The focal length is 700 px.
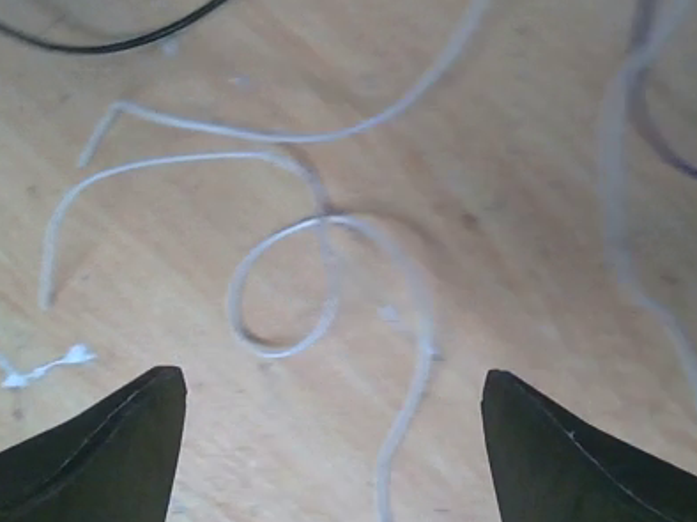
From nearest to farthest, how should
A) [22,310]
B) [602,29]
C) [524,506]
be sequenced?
[524,506] < [602,29] < [22,310]

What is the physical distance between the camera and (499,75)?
20.6cm

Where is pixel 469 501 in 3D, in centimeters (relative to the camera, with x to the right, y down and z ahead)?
(3.7, 7.5, 21.3)

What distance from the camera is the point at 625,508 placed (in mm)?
72

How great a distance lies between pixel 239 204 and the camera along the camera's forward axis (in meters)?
0.226

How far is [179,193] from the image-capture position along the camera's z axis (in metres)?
0.231

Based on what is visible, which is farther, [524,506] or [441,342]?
[441,342]

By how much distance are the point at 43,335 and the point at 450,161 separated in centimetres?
15.6

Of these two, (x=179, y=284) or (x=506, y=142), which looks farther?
(x=179, y=284)

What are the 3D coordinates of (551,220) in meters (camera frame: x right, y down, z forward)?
(0.059, -0.012, 0.204)

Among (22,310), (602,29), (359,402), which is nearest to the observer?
(602,29)

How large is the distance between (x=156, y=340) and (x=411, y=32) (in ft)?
0.429

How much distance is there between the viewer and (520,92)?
205mm

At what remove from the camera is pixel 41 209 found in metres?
0.243

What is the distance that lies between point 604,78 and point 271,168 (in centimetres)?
10.4

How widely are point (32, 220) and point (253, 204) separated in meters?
0.084

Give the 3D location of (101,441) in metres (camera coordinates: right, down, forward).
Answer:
(-0.037, 0.027, 0.100)

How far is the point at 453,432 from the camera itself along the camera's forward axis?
0.213 metres

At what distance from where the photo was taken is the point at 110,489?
0.103 metres

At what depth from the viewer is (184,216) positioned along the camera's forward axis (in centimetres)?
23.1

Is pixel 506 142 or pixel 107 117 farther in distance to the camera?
pixel 107 117

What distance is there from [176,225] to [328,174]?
0.181ft
